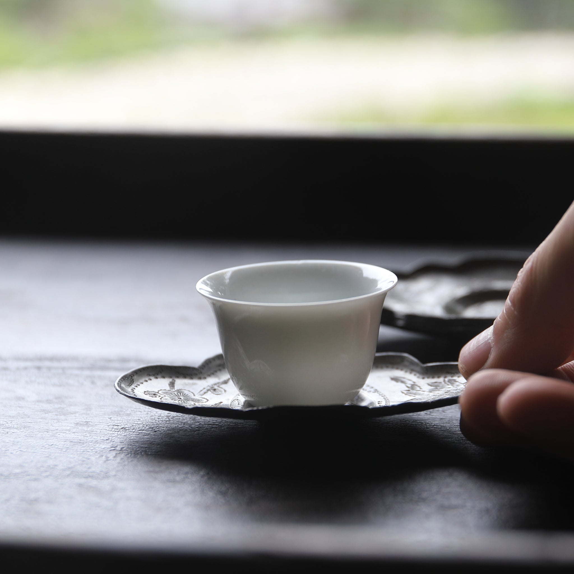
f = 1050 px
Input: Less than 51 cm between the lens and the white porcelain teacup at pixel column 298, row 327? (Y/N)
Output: Y.
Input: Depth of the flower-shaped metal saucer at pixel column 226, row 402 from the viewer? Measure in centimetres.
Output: About 30.5 cm.
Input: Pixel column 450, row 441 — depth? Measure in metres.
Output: About 0.289 m.
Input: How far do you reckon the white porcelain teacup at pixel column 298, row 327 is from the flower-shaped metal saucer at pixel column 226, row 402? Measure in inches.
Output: About 1.4 in.
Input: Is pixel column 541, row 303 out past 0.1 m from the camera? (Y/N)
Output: Y.
